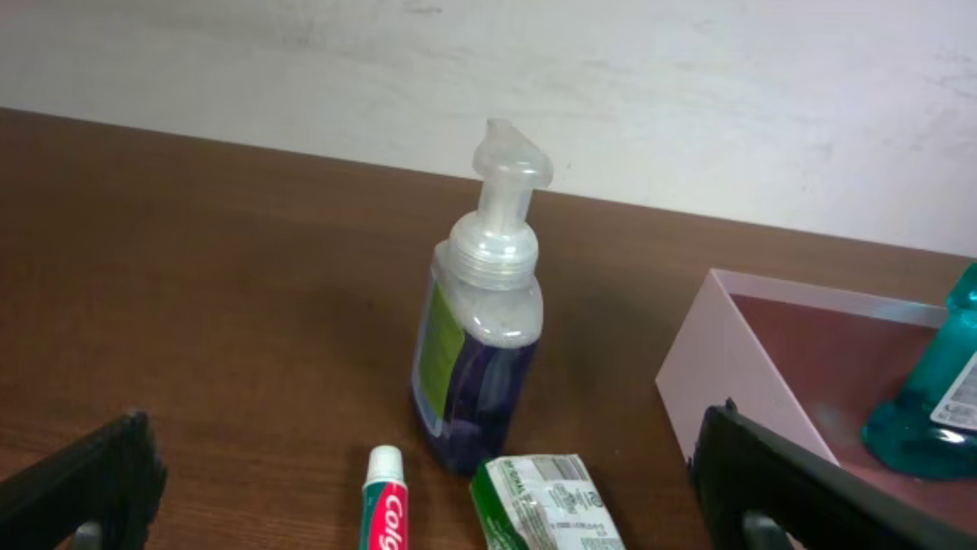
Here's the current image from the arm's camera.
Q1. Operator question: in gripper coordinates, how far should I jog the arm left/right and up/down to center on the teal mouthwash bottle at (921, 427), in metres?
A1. The alignment correction needed for the teal mouthwash bottle at (921, 427) in the gripper frame is 0.29 metres to the right and 0.17 metres down.

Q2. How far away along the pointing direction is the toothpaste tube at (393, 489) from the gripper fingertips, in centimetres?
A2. Ignoring sideways offset, the toothpaste tube at (393, 489) is ahead of the fingertips along the approach axis by 11 centimetres.

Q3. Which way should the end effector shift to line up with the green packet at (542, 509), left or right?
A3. The lateral correction needed for the green packet at (542, 509) is to the right.

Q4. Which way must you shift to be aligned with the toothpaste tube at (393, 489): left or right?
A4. To reach the toothpaste tube at (393, 489), the hand has to go left.

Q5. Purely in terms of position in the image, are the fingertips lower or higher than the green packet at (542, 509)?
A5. The fingertips are higher in the image.

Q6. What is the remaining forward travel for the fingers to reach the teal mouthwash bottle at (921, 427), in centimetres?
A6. The remaining forward travel before the fingers are even with the teal mouthwash bottle at (921, 427) is 17 centimetres.

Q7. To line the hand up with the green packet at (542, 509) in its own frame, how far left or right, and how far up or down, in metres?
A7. In gripper coordinates, pointing the fingers straight at the green packet at (542, 509) calls for a shift of 0.05 metres to the right and 0.14 metres down.

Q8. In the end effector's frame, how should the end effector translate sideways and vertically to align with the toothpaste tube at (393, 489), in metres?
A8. To line the gripper up with the toothpaste tube at (393, 489) in its own frame, it should move 0.02 metres to the left and 0.14 metres down.

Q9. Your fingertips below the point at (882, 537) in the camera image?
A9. No.

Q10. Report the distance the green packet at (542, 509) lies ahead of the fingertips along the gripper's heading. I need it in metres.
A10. The remaining forward travel before the fingers are even with the green packet at (542, 509) is 0.09 metres.

